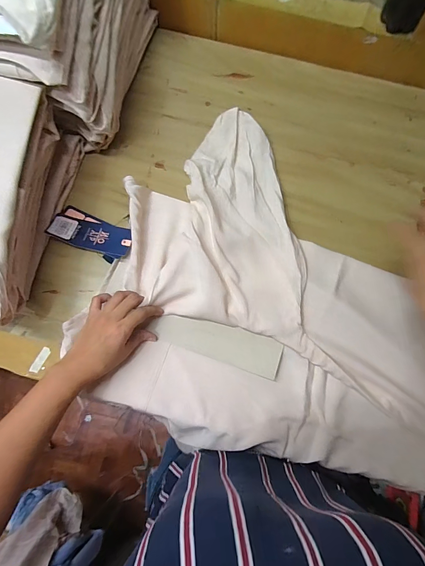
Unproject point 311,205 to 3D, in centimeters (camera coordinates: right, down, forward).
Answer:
(15.2, -11.8, 46.6)

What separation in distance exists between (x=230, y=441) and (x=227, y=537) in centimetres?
19.2

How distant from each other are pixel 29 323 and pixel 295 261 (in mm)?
373

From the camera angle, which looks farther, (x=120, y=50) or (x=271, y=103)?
(x=271, y=103)

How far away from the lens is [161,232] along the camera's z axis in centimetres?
44.0

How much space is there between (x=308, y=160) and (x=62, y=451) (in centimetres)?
127.5

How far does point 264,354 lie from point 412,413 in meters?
0.201

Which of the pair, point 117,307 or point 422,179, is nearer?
point 117,307

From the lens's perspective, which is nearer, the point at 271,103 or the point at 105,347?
the point at 105,347

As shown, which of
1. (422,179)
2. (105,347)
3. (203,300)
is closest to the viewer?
(105,347)

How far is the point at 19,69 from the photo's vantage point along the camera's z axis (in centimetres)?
34.4

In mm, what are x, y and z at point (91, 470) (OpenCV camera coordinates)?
(-451, 702, 1139)

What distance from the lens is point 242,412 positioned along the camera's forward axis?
0.395 metres

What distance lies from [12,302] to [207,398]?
26.7cm

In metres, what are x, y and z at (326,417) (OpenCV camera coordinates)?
(0.146, 0.172, 0.390)

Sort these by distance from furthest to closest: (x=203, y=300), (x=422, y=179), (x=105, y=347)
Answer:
1. (x=422, y=179)
2. (x=203, y=300)
3. (x=105, y=347)

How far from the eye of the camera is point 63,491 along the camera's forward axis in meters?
0.791

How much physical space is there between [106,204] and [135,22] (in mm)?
284

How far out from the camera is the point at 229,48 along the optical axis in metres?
0.534

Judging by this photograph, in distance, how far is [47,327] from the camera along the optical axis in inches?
16.36

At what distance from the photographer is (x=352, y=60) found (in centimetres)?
51.0

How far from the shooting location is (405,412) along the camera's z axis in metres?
0.393

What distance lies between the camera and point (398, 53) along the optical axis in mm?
489
